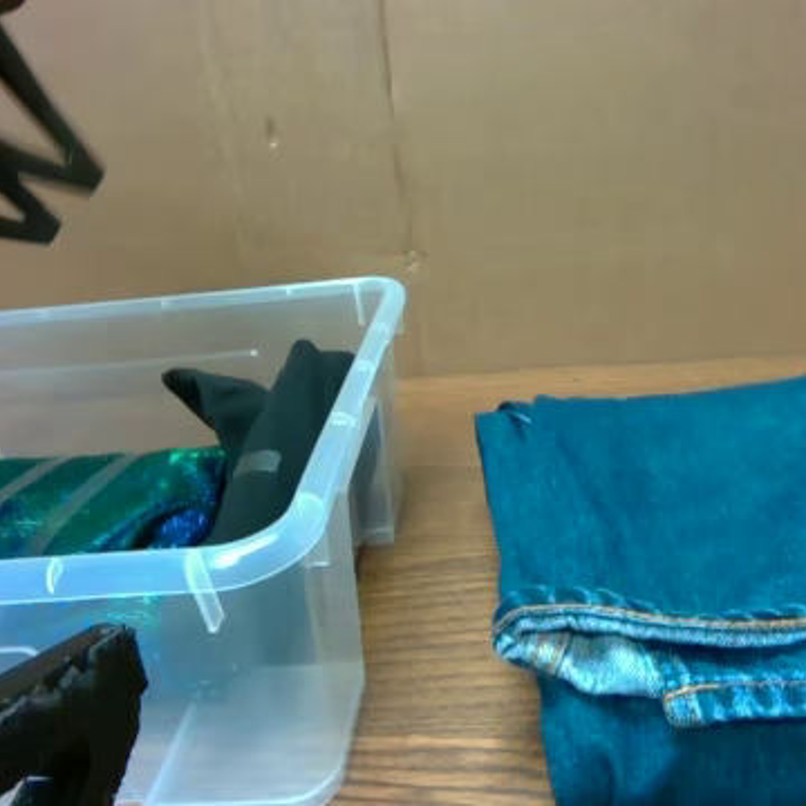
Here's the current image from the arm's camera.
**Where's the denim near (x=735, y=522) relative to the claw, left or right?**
Right.

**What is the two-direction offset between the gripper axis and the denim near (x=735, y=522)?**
118mm to the right, 120mm down.

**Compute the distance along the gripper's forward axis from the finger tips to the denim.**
211mm.

